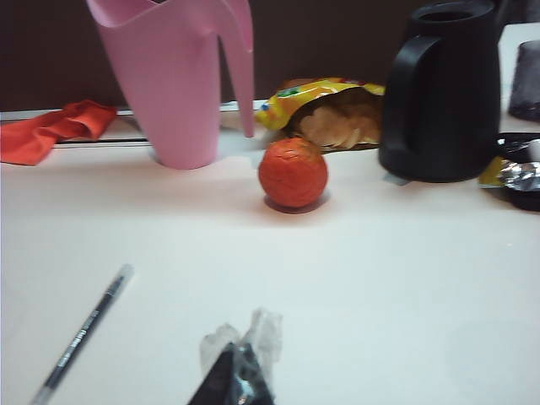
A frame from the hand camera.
(1) How far off is the orange ball from the hand's fingertips?
Solution: 28.7 cm
(2) Estimate how much forward motion is left before the fingertips draw even with the black jug.
Solution: 32.5 cm
(3) To get my fingers lined up with the black jug, which way and how far do I move sideways?
Solution: 16.5 cm to the right
